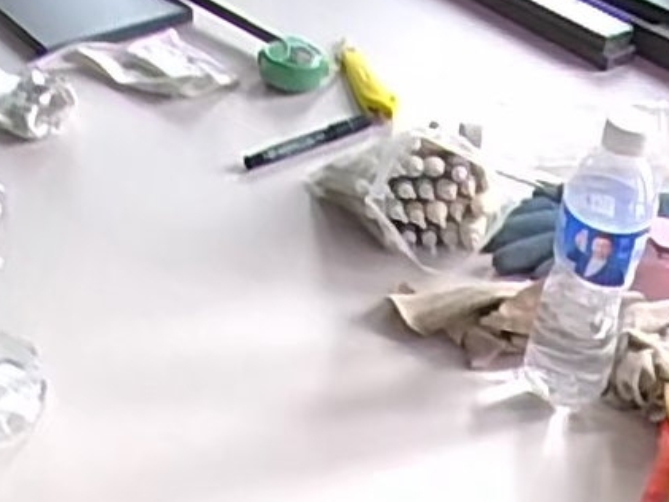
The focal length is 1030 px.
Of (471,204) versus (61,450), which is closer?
(61,450)

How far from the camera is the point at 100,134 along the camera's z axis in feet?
3.40

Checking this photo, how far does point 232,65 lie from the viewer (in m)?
1.16

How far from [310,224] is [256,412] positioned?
0.850 feet

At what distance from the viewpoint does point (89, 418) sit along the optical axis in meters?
0.74

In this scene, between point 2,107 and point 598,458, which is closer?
point 598,458

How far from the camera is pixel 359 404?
29.24 inches

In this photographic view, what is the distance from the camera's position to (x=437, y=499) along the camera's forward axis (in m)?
0.69

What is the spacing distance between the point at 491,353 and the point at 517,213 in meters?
0.16

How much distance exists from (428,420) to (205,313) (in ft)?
0.73

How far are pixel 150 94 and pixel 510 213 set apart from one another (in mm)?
436

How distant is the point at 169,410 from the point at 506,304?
0.860 feet

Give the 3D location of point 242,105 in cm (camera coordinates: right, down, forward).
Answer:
(-9.8, -15.5, 109.7)

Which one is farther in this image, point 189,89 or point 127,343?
point 189,89

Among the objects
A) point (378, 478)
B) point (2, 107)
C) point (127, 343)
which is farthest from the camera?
point (2, 107)

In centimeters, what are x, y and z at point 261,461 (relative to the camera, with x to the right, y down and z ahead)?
(-4.9, 14.2, 69.8)

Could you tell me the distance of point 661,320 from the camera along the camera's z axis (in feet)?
2.60

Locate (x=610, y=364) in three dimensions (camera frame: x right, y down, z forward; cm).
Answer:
(20.9, 8.6, 76.5)

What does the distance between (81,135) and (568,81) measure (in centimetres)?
56.8

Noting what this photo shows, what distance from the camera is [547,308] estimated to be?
733 mm

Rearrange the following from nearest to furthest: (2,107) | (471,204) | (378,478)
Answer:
(378,478) < (471,204) < (2,107)

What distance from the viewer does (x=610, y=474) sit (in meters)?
0.70

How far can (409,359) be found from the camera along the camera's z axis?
0.78 m
